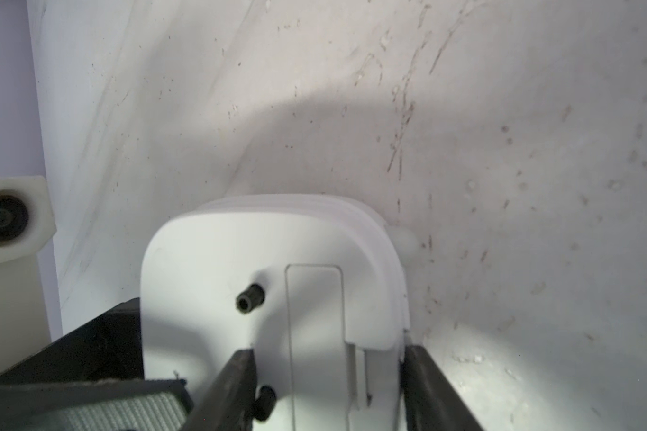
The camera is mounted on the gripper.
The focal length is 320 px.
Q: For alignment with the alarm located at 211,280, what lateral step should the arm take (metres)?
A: left by 0.038m
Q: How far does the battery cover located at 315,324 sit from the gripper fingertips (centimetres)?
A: 1.5cm
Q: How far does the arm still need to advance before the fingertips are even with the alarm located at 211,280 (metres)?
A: 0.015m
